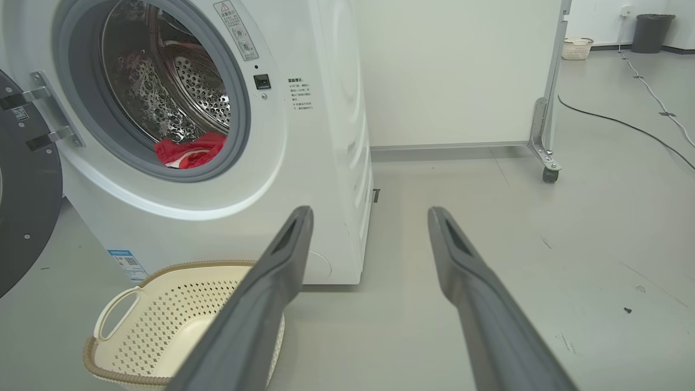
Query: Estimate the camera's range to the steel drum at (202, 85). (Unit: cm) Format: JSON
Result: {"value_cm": 78.8}
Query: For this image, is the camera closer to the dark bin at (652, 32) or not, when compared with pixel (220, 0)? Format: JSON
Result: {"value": false}
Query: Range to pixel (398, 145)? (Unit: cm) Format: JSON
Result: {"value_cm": 110.9}
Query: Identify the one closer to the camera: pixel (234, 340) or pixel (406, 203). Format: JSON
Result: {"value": "pixel (234, 340)"}
